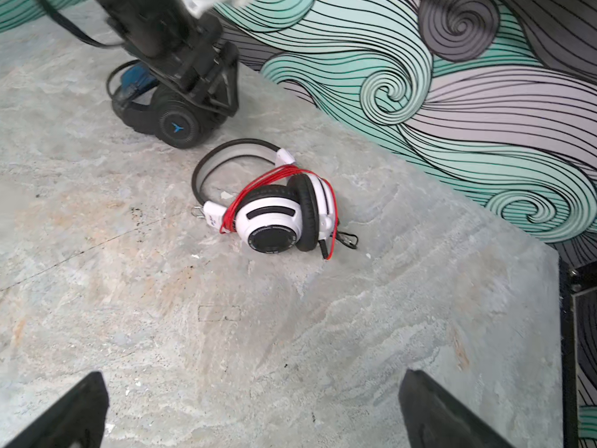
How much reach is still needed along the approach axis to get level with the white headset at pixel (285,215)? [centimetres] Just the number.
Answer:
28.2
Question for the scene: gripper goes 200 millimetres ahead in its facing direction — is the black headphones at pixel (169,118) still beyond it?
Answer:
Yes.
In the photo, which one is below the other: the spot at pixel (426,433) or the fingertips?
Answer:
The spot at pixel (426,433).
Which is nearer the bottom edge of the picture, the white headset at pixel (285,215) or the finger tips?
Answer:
The finger tips.
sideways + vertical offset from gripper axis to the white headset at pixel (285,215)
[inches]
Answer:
1.7 to the right, 3.3 down
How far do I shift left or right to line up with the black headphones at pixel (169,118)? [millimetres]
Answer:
125 to the left
